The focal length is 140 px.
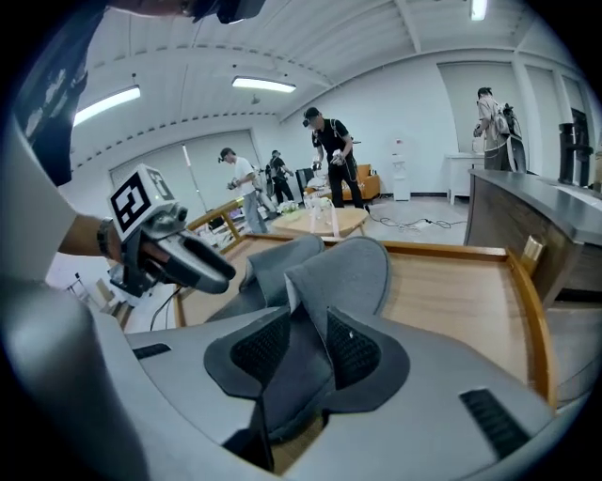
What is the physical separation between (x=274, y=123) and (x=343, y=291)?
4.754 m

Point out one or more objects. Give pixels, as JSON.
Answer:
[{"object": "counter", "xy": [546, 203]}]

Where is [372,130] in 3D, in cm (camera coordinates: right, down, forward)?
(124.8, -217.0, 226.4)

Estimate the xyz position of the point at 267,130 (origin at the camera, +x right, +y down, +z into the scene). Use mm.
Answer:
(-1128, -3018, 3264)

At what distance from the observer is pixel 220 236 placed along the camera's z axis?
2.511m

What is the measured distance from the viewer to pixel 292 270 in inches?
5.85

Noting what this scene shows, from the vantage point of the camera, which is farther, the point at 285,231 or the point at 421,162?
the point at 421,162

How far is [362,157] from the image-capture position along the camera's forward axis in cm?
269.3

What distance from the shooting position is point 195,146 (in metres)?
2.338

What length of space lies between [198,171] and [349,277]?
3802 mm

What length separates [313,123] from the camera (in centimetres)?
129.4

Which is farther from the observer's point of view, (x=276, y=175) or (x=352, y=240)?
(x=276, y=175)

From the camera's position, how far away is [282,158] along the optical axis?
3728 millimetres

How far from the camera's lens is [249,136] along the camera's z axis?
3159 mm

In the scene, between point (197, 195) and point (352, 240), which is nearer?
point (352, 240)

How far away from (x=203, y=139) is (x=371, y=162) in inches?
149.04

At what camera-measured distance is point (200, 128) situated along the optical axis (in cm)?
219.9

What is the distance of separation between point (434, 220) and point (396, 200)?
3.651ft
